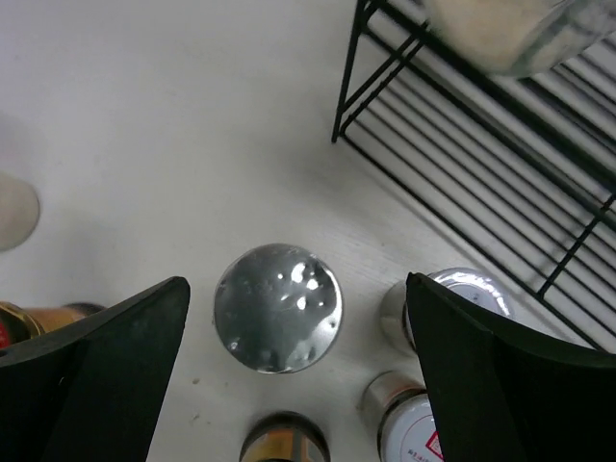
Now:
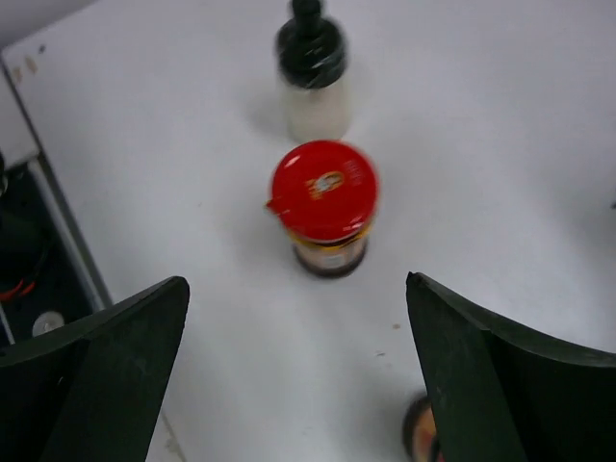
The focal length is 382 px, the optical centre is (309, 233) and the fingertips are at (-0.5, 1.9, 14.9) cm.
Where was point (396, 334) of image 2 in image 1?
[198, 389]
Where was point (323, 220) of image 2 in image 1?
out of view
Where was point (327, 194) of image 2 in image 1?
out of view
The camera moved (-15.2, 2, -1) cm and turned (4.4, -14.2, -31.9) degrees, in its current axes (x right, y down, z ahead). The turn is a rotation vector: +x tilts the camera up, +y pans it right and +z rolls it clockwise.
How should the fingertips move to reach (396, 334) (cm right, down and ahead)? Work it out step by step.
In image 1: (198, 389)
Lens distortion: small
Corrected for the turn = (198, 389) rotated by (-4.4, 14.2, 31.9) degrees = (219, 356)
Disparity in x = 219 - 396 = -177 px
Pixels from centre = 219 - 309 = -90 px
Depth = (focal length · move right - pixels from centre · move ahead) / disparity = (382 · (-15.2) - (-90) · (-1)) / (-177) = (-5806.4 - 90) / (-177) = -5896.4 / (-177) = 33.3 cm
Right of the camera = (x - centre x) · depth / focal length = (396 - 309) · 33.3 / 382 = 7.6 cm
Down from the camera = (y - centre y) · depth / focal length = (334 - 233) · 33.3 / 382 = 8.8 cm
From the fingertips = (right, down, depth) - fingertips = (7.6, 8.8, 33.3) - (-0.5, 1.9, 14.9) = (8.1, 6.9, 18.4) cm
Would the fingertips close on that exact spot? no
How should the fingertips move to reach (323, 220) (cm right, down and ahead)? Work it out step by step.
In image 1: out of view, so can't triangulate
Estimated depth ≈ 22.0 cm
Right of the camera = (x - centre x) · depth / focal length = (323 - 309) · 22.0 / 382 = 0.8 cm
Down from the camera = (y - centre y) · depth / focal length = (220 - 233) · 22.0 / 382 = -0.7 cm
From the fingertips = (right, down, depth) - fingertips = (0.8, -0.7, 22.0) - (-0.5, 1.9, 14.9) = (1.3, -2.6, 7.1) cm
Would the fingertips close on that exact spot? no
